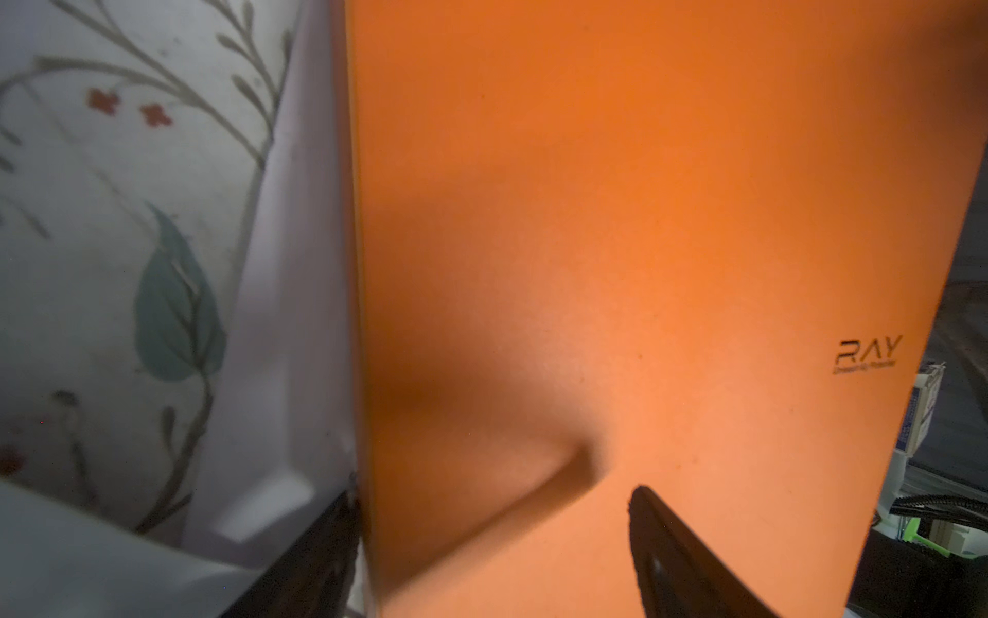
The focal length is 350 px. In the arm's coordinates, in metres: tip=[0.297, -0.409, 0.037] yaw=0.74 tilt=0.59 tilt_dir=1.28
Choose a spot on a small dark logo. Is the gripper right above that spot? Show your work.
Small dark logo: pixel (856, 359)
Going straight down, the gripper lands at: (491, 509)
Offset right in the picture ~ 0.139 m
Offset up in the picture ~ 0.026 m
Picture right, in the arm's axes = (cos(yaw), sin(yaw)) = (cos(0.74), sin(0.74)) = (0.738, 0.674)
Picture up, in the arm's axes = (-sin(yaw), cos(yaw)) = (-0.674, 0.738)
Move = offset right * picture right + offset up * picture up = 0.139 * (0.738, 0.674) + 0.026 * (-0.674, 0.738) = (0.085, 0.113) m
Target = tip + move = (0.297, -0.409) + (0.085, 0.113) = (0.382, -0.296) m
Length of the move = sqrt(0.085**2 + 0.113**2) = 0.141 m
Lined up (within 0.02 m)? 0.141 >= 0.02, so no
